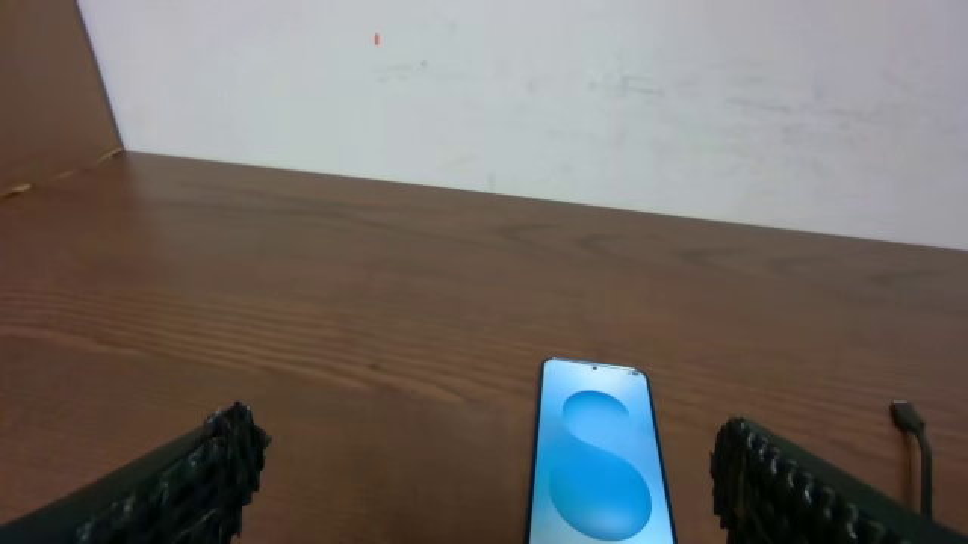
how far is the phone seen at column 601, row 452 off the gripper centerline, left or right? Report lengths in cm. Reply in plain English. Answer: In the left-right direction, the phone seen at column 601, row 452 is displaced from the claw by 6.7 centimeters right.
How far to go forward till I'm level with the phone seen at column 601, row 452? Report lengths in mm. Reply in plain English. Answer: Looking down the gripper's axis, the fingertips are behind the phone seen at column 601, row 452 by 141 millimeters.
